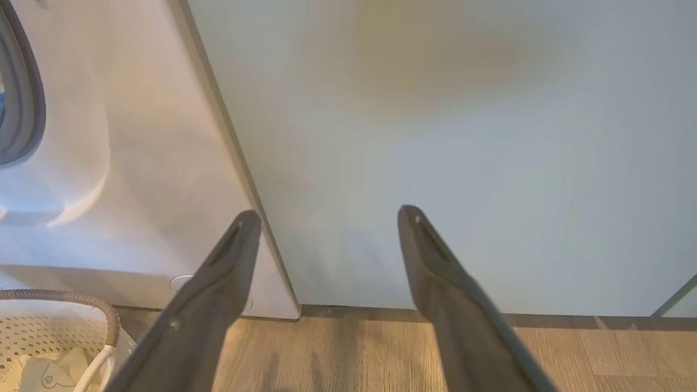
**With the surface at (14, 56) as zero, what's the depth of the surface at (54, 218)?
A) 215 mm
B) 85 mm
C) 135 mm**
C

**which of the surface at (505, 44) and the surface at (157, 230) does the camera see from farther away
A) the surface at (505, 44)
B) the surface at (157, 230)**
B

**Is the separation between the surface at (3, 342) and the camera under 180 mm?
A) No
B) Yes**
A

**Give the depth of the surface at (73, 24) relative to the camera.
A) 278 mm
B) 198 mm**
B

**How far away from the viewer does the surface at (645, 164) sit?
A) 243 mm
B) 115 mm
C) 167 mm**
A

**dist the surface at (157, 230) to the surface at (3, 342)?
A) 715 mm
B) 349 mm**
B

